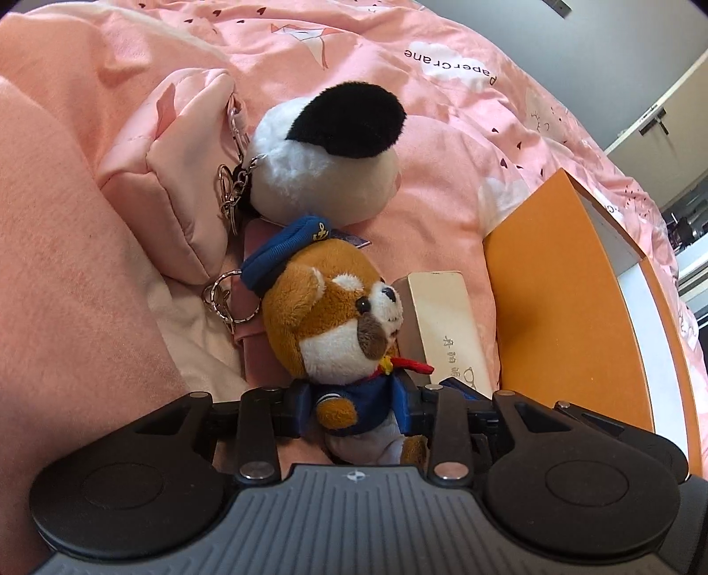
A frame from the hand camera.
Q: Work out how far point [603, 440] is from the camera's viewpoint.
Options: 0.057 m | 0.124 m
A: 0.057 m
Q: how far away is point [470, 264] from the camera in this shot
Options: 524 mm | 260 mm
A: 260 mm
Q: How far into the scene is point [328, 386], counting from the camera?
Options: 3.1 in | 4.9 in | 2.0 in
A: 4.9 in
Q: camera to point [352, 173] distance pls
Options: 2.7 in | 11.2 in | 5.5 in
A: 5.5 in
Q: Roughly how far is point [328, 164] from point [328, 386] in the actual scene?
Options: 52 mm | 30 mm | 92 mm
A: 92 mm
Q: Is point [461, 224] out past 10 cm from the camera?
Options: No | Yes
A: Yes
